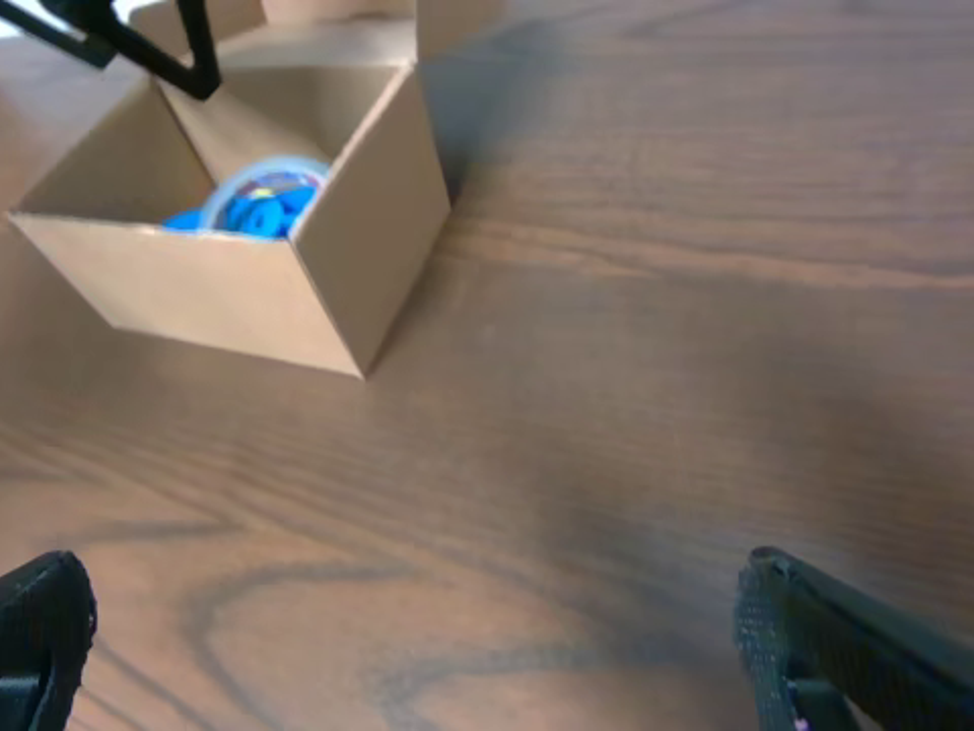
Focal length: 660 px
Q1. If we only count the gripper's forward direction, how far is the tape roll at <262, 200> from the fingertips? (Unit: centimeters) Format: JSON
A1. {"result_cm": 30.9}

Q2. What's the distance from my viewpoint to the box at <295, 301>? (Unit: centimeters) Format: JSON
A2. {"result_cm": 30.9}

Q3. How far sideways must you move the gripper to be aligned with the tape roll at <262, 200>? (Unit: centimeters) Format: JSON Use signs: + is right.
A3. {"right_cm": -8.5}

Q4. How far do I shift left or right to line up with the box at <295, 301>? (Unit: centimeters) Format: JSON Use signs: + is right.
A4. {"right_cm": -5.4}

